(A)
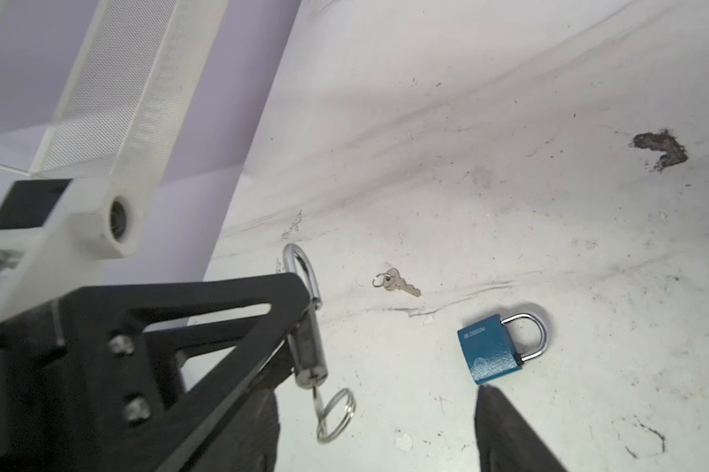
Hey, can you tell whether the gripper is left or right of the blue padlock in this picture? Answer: Left
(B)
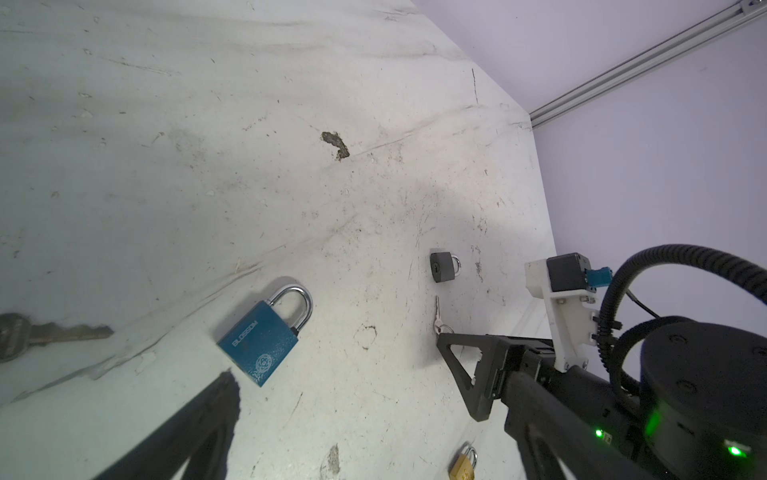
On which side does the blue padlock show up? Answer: Left
